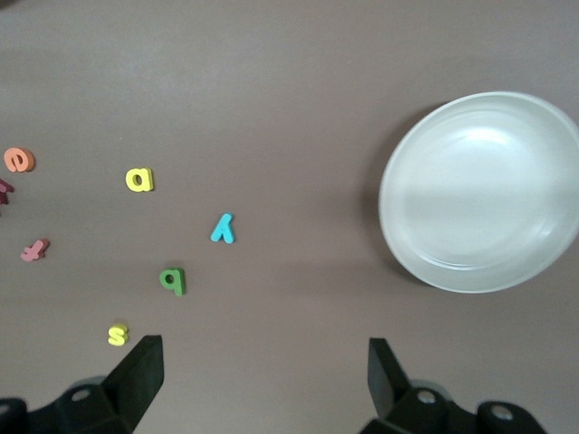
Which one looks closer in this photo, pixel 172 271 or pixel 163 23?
pixel 163 23

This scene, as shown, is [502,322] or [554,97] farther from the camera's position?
[502,322]

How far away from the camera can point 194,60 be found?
33.9 cm

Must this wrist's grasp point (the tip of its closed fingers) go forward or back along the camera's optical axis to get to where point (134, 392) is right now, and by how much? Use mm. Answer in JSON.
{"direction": "back", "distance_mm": 42}

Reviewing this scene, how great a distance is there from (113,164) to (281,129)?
18.3 cm

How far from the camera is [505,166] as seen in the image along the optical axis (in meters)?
0.347

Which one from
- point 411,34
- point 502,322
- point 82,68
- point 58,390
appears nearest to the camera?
point 411,34

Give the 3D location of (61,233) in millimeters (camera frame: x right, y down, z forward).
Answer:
(-260, 17, 393)

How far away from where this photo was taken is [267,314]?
40.7cm

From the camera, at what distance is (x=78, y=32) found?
1.108 feet

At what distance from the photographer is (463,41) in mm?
324

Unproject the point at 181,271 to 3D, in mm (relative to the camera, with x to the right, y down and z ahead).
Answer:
(-124, 60, 394)

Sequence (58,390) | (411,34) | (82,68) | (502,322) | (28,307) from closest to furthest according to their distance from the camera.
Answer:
(411,34) → (82,68) → (502,322) → (28,307) → (58,390)

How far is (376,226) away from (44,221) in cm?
36.8

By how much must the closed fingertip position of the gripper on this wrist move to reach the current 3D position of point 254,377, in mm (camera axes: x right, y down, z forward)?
(-35, 137, 267)

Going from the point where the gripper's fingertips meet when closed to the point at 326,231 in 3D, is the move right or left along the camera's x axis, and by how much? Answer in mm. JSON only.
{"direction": "right", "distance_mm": 48}

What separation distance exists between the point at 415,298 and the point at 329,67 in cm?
26.3

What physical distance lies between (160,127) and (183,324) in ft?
0.744

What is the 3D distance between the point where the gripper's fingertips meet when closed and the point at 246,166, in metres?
0.233

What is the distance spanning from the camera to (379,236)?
0.376 metres

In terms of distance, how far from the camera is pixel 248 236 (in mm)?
384

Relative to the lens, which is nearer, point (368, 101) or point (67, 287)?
point (368, 101)

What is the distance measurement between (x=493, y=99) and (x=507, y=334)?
10.35 inches

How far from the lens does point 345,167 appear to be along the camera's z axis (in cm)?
35.9

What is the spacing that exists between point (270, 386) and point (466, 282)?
0.261m

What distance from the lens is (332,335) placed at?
410mm

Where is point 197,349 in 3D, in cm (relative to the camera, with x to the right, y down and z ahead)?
(-11.5, 16.0, 42.4)
